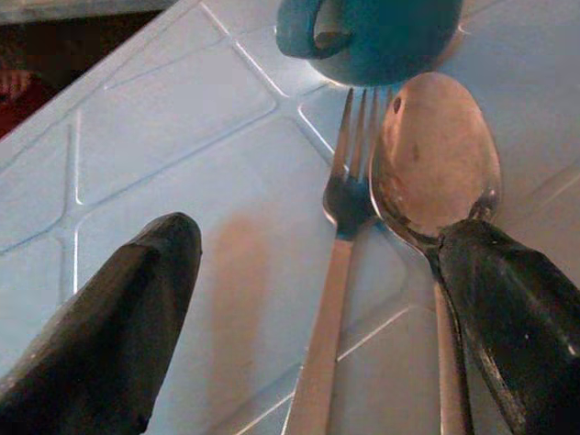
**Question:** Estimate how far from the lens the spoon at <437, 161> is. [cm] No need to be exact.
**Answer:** ~12 cm

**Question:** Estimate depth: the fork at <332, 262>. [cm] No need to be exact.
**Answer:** ~12 cm

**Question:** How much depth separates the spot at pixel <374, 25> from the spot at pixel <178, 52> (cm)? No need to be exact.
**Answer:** ~9 cm

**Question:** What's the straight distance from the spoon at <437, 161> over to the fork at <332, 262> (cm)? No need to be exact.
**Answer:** ~5 cm

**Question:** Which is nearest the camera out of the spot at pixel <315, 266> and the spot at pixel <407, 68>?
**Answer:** the spot at pixel <315, 266>

